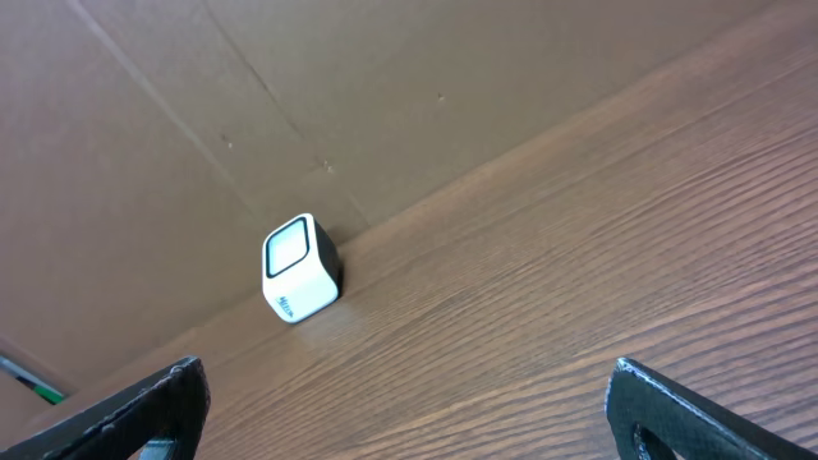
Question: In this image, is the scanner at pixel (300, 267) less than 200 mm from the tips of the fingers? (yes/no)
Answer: No

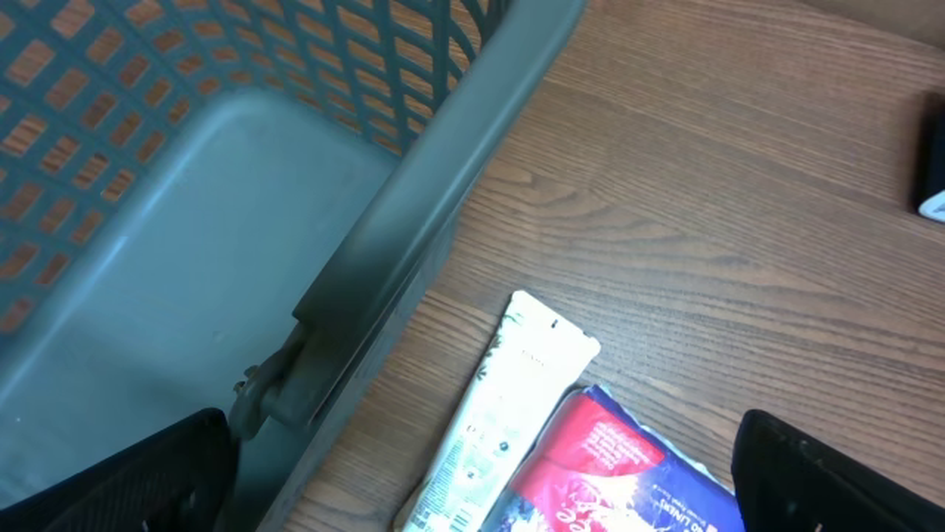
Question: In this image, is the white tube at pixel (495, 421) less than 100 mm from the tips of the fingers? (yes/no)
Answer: No

